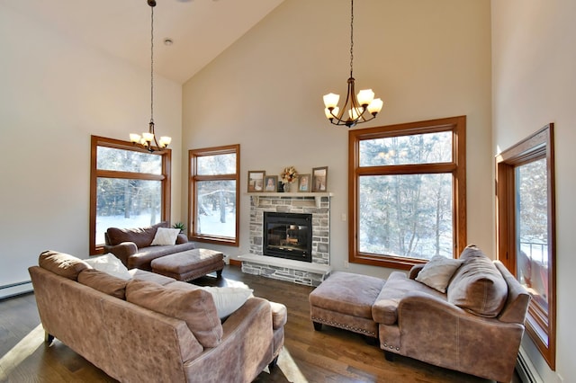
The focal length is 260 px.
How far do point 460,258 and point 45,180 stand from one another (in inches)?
238

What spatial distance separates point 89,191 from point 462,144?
6.10m

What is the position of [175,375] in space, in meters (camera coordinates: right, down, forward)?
(-0.64, 1.06, 1.49)

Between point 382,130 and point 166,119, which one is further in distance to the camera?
point 166,119

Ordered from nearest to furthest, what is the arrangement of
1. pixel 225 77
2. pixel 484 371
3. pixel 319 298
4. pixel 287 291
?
pixel 484 371 < pixel 319 298 < pixel 287 291 < pixel 225 77

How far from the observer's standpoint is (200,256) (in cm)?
441

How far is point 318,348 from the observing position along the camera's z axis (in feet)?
8.40

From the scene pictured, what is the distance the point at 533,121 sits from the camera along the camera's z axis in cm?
220

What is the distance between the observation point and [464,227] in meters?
3.54

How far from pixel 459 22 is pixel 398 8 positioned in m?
0.90

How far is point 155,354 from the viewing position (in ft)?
5.13

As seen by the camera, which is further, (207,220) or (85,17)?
(207,220)

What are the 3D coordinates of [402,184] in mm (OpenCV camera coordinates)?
(1778, -105, 4023)

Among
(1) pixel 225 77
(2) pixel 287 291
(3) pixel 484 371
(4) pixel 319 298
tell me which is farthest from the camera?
(1) pixel 225 77

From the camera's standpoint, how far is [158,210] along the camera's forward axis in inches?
235

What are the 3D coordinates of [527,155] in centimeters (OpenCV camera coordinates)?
(228, -34, 247)

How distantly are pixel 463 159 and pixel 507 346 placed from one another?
7.78 feet

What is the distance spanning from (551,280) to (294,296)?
2813mm

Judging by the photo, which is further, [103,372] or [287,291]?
[287,291]

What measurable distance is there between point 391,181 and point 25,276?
581cm

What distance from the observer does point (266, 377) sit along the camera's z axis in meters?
2.17

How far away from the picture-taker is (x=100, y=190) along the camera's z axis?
490 cm

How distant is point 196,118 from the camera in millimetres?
6055
